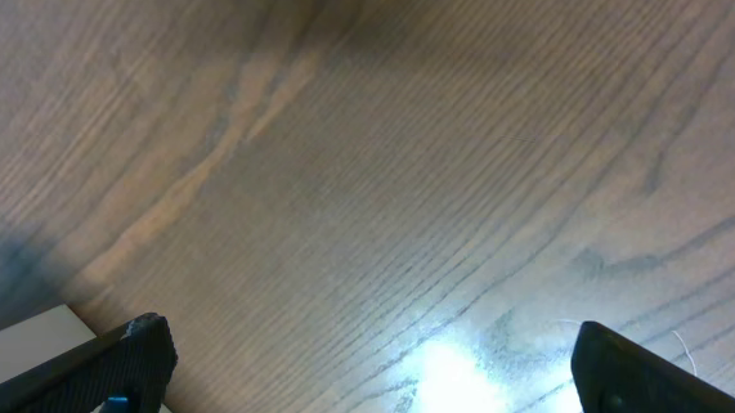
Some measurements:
From where this photo was taken, how far away is the spot at (x=104, y=137)? Answer in millimetres.

It's roughly 270 mm from the lens.

From where this photo was taken, how far away is the spot at (x=493, y=201)? Answer in millimetres.

It's roughly 240 mm from the lens.

From where this photo was taken, how far away is the spot at (x=475, y=153)? Answer in millimetres.

It's roughly 238 mm from the lens.

From where this photo was taken, how far away is the spot at (x=299, y=270)? Answer in millimetres.

It's roughly 263 mm from the lens.

From where this photo was taken, how far away is the spot at (x=197, y=348)? Answer in millimetres.

It's roughly 281 mm from the lens.

